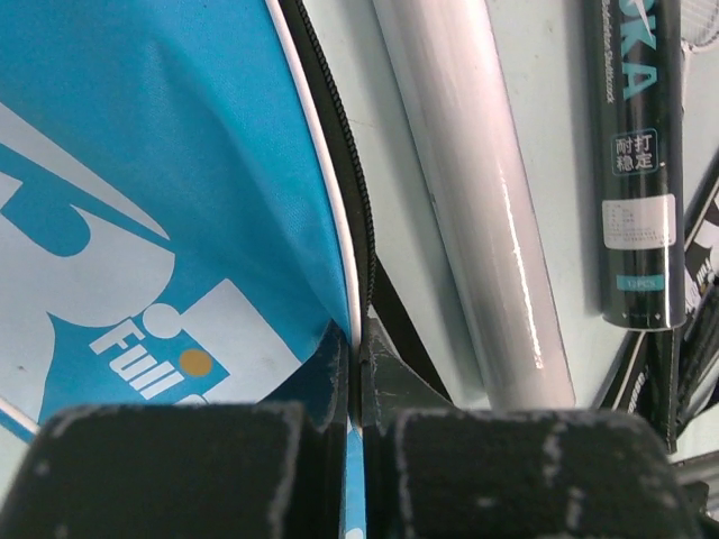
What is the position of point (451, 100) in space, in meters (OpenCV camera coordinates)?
(0.052, -0.102, 0.259)

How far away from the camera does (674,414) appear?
1.516ft

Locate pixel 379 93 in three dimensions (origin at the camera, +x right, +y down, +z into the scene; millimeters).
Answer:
(10, -118, 288)

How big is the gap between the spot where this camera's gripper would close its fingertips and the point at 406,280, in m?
0.170

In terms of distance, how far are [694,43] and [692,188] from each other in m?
0.152

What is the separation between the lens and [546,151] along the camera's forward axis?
14.65 inches

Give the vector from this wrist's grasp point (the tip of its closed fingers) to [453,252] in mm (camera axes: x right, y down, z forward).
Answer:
(64, -32, 155)

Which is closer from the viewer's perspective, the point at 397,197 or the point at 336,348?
the point at 336,348

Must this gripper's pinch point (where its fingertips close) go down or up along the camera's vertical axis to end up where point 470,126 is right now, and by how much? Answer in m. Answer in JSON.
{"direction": "up", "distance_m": 0.106}

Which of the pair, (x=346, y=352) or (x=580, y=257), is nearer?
(x=346, y=352)

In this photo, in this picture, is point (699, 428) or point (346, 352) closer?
point (346, 352)

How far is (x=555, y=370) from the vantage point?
32.4 cm

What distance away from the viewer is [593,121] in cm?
38.3

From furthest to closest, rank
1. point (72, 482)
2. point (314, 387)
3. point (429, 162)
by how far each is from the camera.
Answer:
point (429, 162), point (314, 387), point (72, 482)

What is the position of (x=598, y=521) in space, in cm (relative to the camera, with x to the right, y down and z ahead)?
(1.6, 1.7, 2.9)

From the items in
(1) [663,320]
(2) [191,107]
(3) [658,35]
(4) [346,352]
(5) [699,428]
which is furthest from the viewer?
(5) [699,428]

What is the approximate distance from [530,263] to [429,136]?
4.38 inches

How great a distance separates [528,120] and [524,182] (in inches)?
3.95

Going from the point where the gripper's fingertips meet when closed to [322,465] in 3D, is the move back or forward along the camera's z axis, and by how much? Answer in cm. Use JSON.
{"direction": "back", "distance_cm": 9.8}

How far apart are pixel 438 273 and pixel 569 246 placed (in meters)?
0.152

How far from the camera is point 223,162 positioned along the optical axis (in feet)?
0.539

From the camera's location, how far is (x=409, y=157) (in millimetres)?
305

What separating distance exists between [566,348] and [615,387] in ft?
0.297

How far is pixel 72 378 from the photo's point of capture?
0.211 m

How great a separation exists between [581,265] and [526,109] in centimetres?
15.7

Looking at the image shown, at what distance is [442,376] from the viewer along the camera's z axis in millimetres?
343

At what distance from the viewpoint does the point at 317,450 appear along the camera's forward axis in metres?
0.047
